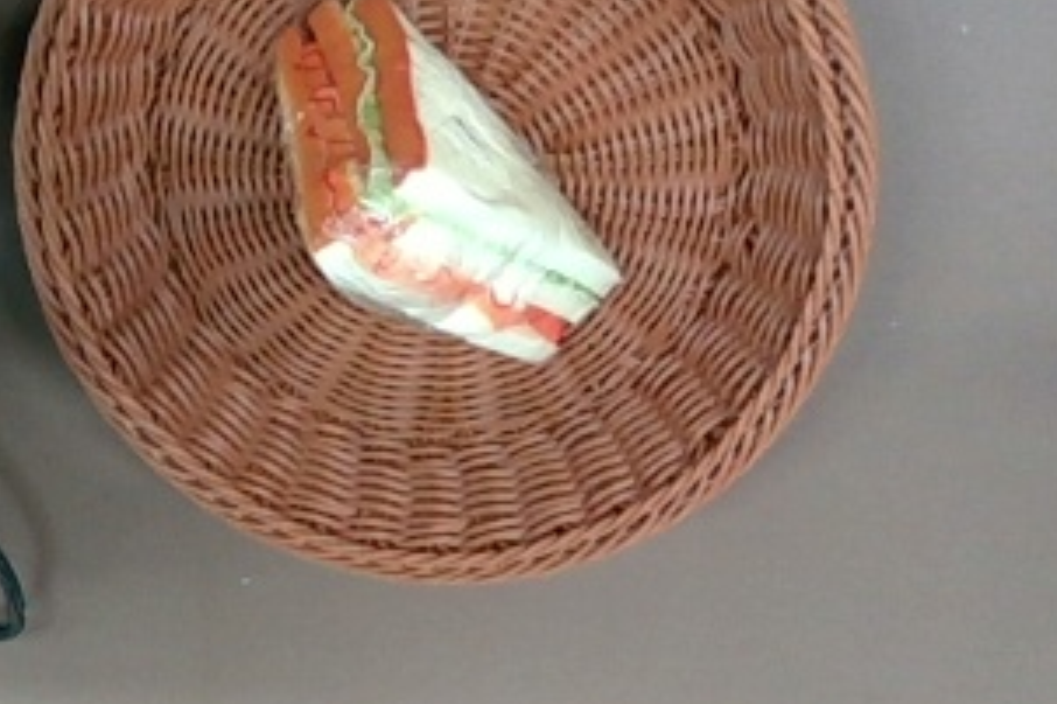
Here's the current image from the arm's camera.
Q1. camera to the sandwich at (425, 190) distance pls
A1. Around 38.2 centimetres

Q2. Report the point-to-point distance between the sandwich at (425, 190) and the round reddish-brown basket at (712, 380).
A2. Around 16.9 centimetres

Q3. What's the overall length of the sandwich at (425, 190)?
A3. Around 14.5 centimetres

